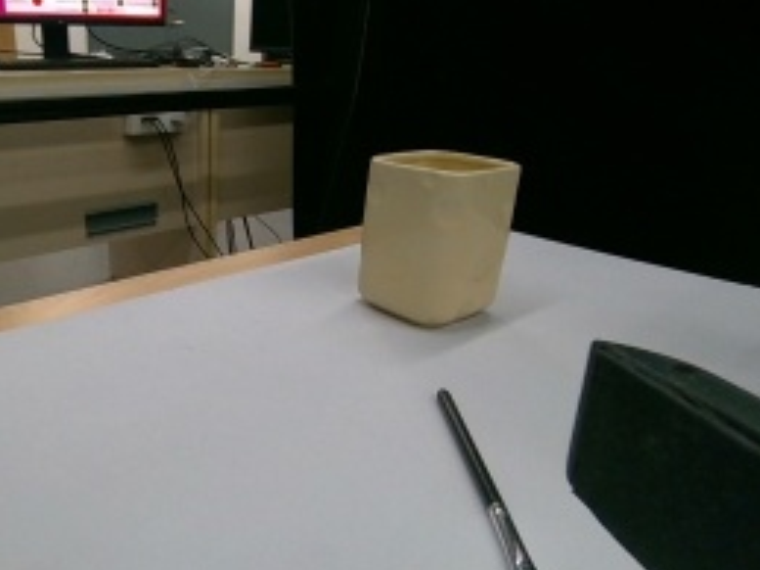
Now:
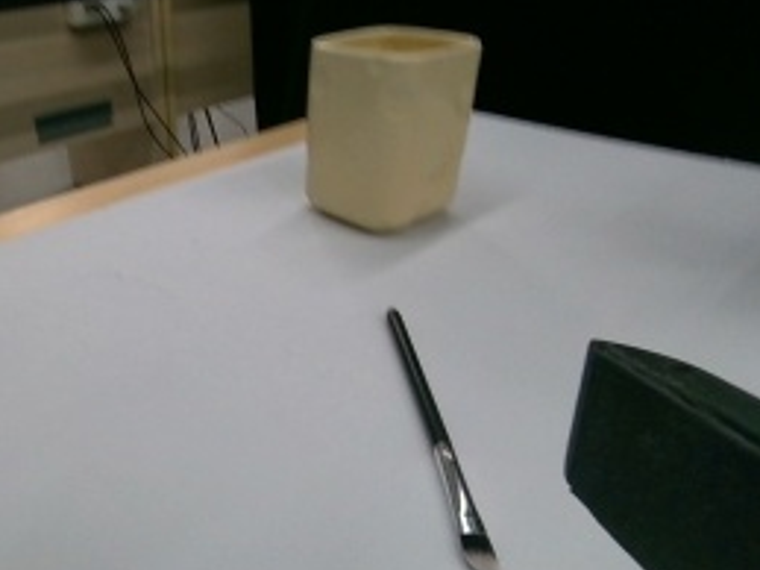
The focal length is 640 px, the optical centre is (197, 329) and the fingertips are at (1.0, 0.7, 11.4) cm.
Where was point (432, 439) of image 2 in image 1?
[486, 499]
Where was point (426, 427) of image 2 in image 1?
[478, 489]
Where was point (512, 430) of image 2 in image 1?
[559, 497]
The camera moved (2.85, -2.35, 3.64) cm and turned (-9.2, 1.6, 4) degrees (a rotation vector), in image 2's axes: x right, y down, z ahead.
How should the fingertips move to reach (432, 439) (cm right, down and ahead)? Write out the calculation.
Match in image 1: (486, 499)
Lens distortion: small
Without the rotation = (486, 499) rotated by (9.2, -1.6, -4) degrees = (465, 372)
Disparity in y = 372 - 439 = -67 px
Pixels from centre = 372 - 329 = 43 px
Depth = (focal length × move down - pixels from centre × move ahead) / disparity = (640 × (-2.35) - 43 × 3.64) / (-67) = (-1504 - 156.52) / (-67) = -1660.52 / (-67) = 24.8 cm
Right of the camera = (x - centre x) × depth / focal length = (432 - 197) × 24.8 / 640 = 9.1 cm
Down from the camera = (y - centre y) × depth / focal length = (439 - 329) × 24.8 / 640 = 4.3 cm
From the fingertips = (right, down, depth) - fingertips = (9.1, 4.3, 24.8) - (1.0, 0.7, 11.4) = (8.1, 3.6, 13.4) cm
Between the fingers? no
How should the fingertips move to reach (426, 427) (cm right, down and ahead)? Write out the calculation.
Match in image 1: (478, 489)
Lens distortion: small
Without the rotation = (478, 489) rotated by (9.2, -1.6, -4) degrees = (457, 364)
Disparity in y = 364 - 427 = -63 px
Pixels from centre = 364 - 329 = 35 px
Depth = (focal length × move down - pixels from centre × move ahead) / disparity = (640 × (-2.35) - 35 × 3.64) / (-63) = (-1504 - 127.4) / (-63) = -1631.4 / (-63) = 25.9 cm
Right of the camera = (x - centre x) × depth / focal length = (426 - 197) × 25.9 / 640 = 9.3 cm
Down from the camera = (y - centre y) × depth / focal length = (427 - 329) × 25.9 / 640 = 4.0 cm
From the fingertips = (right, down, depth) - fingertips = (9.3, 4.0, 25.9) - (1.0, 0.7, 11.4) = (8.3, 3.3, 14.5) cm
Between the fingers? no
